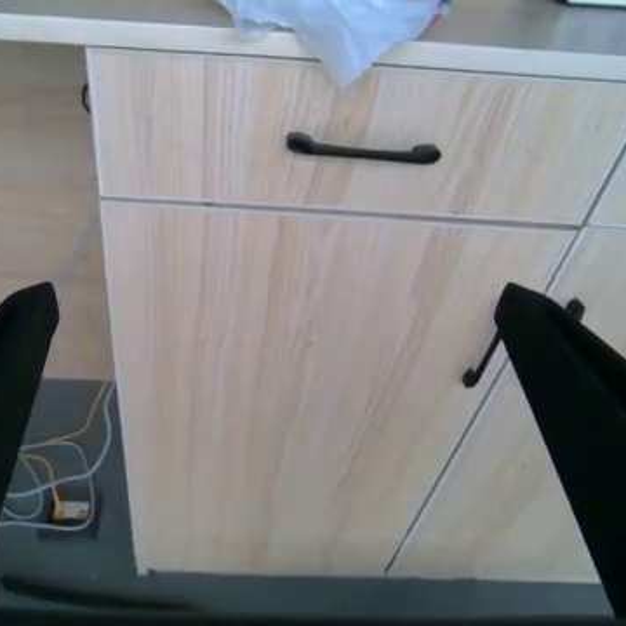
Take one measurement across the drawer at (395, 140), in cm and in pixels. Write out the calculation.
Actual size ≈ 43.8 cm
Edge pixels: (94, 122), (618, 154)
Apparent size = √((618 − 94)² + (154 − 122)²) = 525 px
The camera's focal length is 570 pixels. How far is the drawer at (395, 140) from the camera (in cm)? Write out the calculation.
Depth = focal length × actual size / apparent size = 570 × 43.8 / 525 = 47.6 cm
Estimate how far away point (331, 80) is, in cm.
43.7
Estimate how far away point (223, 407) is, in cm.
69.9
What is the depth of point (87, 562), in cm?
106.3
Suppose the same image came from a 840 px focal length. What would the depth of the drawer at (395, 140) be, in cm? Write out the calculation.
Depth = focal length × actual size / apparent size = 840 × 43.8 / 525 = 70.1 cm
